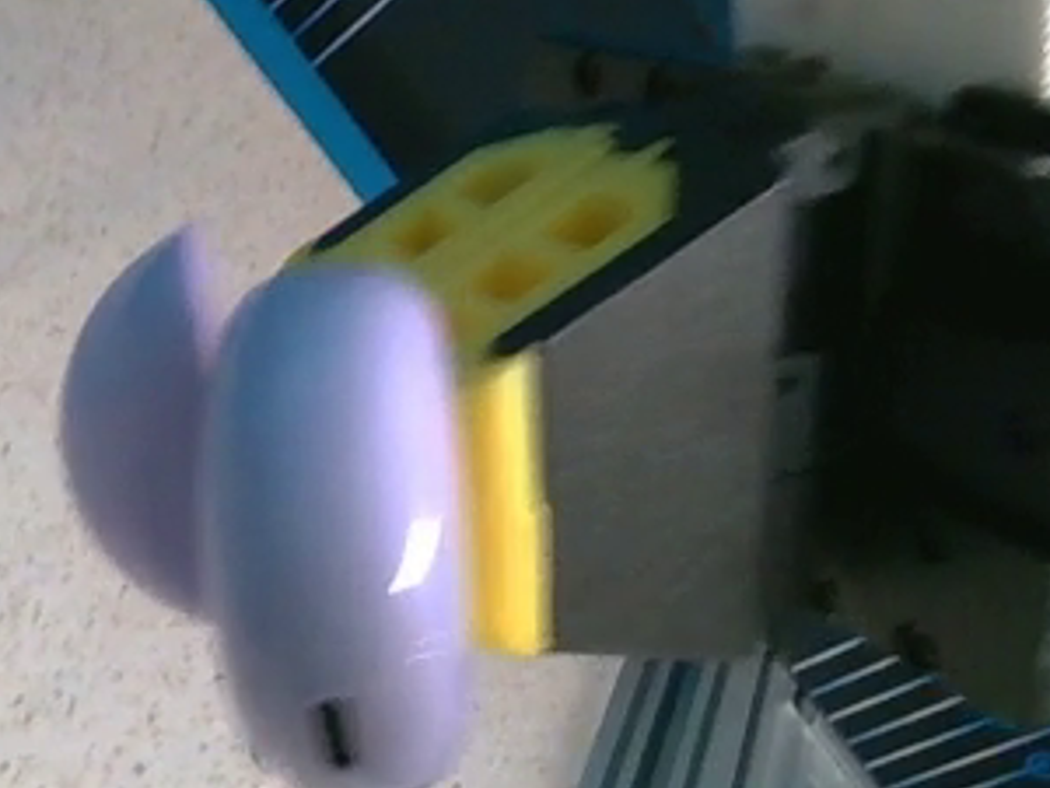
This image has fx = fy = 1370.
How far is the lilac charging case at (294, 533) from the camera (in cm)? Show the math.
Real size ≈ 2.2 cm
Opposite edges: (200, 536), (466, 529)
Size in pixels = √((466 - 200)² + (536 - 529)²) = 266 px
Distance = focal length × real size / size in pixels = 1370 × 2.2 / 266 = 11.3 cm
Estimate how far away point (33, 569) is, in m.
0.417
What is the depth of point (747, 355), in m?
0.146
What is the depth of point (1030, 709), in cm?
15.2
